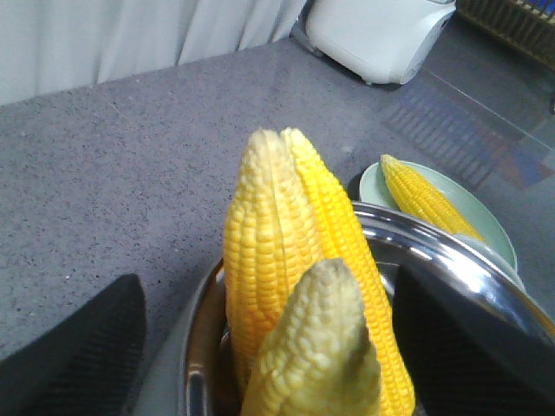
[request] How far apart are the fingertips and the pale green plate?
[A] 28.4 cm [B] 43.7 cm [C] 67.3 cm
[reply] B
